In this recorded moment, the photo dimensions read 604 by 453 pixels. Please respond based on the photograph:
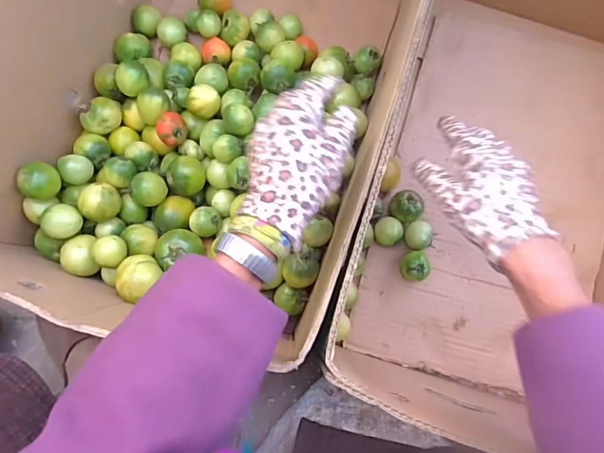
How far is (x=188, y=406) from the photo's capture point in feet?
0.827

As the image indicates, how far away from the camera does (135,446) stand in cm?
23.0

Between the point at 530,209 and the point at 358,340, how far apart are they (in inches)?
10.55

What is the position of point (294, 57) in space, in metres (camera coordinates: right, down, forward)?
(-0.009, -0.208, 0.516)

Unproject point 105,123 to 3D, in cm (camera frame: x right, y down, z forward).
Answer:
(-22.9, -12.0, 48.8)

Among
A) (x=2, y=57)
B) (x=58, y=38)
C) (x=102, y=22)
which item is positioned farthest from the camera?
(x=102, y=22)

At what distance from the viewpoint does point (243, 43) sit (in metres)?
0.541

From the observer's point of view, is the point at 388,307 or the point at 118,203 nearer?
the point at 118,203

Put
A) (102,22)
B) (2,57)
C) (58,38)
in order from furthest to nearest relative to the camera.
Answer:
(102,22)
(58,38)
(2,57)

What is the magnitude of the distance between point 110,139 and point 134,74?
82 mm

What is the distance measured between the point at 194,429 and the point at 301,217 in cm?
15.0

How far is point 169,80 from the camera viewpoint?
50.4 cm

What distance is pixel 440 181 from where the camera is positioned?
0.364 meters

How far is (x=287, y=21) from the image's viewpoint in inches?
21.56

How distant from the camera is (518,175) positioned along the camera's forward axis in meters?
0.341

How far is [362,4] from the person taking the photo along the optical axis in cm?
56.6

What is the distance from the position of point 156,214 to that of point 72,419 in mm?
264

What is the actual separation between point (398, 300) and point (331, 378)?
234mm

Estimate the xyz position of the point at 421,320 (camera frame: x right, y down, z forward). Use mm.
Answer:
(149, 118, 523)

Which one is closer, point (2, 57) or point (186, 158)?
point (2, 57)

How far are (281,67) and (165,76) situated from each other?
0.144 metres

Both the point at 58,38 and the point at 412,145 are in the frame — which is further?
the point at 412,145

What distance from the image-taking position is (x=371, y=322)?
515mm
